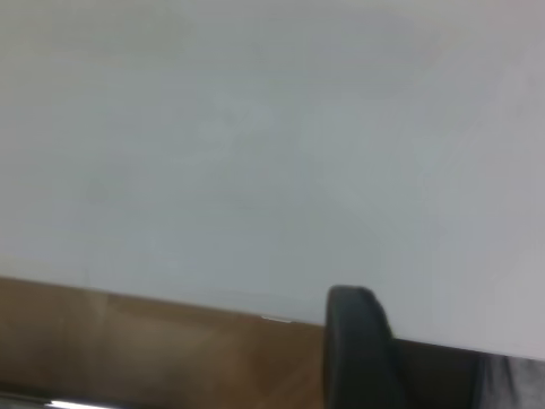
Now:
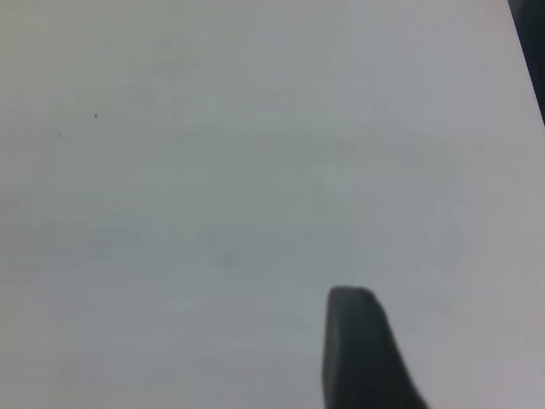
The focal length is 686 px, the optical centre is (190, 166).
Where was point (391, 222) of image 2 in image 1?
[472, 66]
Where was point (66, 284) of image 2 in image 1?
[100, 93]
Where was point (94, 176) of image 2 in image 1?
out of view
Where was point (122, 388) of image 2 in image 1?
[151, 209]
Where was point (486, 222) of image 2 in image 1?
out of view
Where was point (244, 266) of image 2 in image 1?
[297, 97]
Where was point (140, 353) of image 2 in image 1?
[173, 176]
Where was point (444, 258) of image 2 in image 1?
[523, 115]
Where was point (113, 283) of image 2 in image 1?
[151, 98]
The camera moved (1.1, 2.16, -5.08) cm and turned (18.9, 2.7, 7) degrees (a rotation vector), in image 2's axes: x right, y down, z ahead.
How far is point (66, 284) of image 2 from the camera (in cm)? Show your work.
Match in image 1: (100, 93)
Lens distortion: small
With the camera's turn undone = (100, 93) rotated by (-18.9, -2.7, -7) degrees = (70, 336)
Shift in y = 336 - 284 = 52 px
Pixels from centre = 336 - 166 = 170 px
Depth = (focal length * move down - pixels from centre * move ahead) / shift = (686 * 2.16 - 170 * (-5.08)) / 52 = (1481.76 - (-863.6)) / 52 = 2345.36 / 52 = 45.1 cm
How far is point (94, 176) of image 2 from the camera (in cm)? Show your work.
Match in image 1: out of view, so can't triangulate
Depth by eye ≈ 49.5 cm
